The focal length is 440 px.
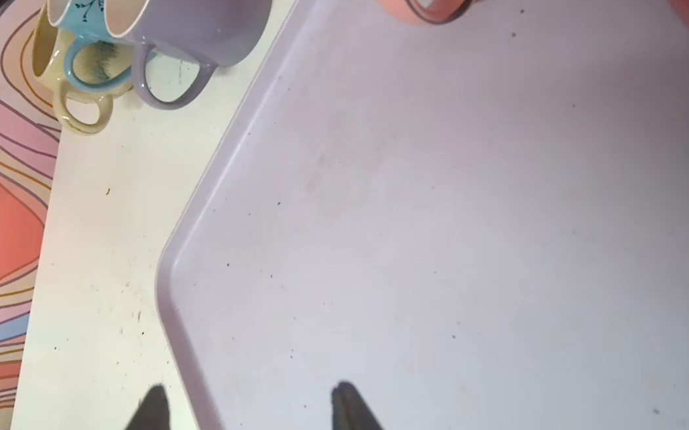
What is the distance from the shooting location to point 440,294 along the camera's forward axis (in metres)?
0.20

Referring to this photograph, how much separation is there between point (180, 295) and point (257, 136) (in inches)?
5.09

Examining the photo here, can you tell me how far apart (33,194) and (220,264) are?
1.538 feet

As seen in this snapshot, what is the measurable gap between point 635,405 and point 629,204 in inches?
2.24

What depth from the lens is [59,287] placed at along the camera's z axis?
48.2 centimetres

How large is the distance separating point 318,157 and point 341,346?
0.302 ft

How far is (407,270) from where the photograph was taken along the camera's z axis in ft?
0.69

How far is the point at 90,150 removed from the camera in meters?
0.46

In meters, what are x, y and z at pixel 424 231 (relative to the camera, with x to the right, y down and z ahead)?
(0.032, 0.005, 0.208)

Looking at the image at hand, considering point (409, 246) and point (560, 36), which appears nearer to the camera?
point (560, 36)

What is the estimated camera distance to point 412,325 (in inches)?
8.20

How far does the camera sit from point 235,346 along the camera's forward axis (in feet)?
0.91

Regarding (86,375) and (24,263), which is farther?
(24,263)

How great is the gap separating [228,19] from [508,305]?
8.30 inches

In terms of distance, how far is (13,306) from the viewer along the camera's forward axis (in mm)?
574

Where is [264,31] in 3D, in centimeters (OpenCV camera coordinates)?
(-5.6, -11.9, 28.8)

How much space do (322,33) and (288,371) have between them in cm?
17.9

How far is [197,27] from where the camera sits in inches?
9.84

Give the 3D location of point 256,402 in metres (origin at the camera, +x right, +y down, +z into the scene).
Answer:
(-0.054, 0.100, 0.262)

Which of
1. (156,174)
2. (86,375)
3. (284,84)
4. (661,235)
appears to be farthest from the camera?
(86,375)

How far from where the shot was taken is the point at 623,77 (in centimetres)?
16.9

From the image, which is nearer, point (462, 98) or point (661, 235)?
point (661, 235)

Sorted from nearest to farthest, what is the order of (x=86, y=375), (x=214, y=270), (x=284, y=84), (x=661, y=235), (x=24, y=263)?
(x=661, y=235) → (x=284, y=84) → (x=214, y=270) → (x=86, y=375) → (x=24, y=263)
